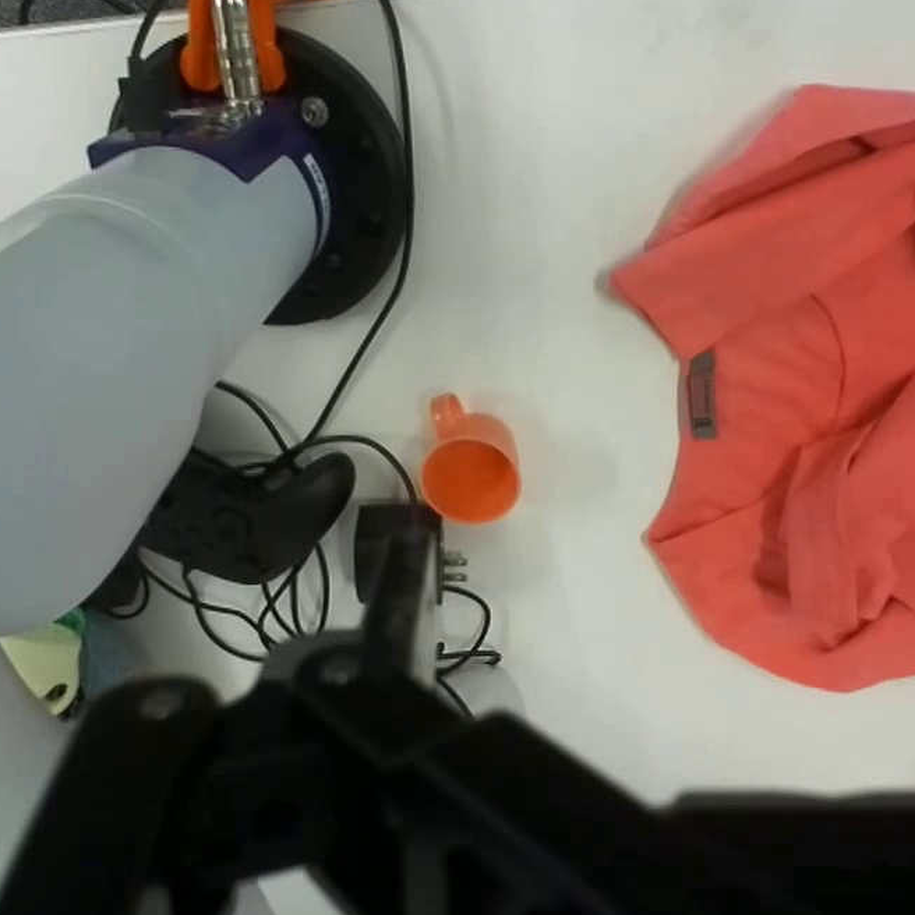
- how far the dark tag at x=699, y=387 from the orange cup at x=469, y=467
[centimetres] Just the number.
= 14.1
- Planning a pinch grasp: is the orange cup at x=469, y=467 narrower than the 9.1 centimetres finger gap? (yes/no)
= Yes.
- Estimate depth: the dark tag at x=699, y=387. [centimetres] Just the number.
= 57.8
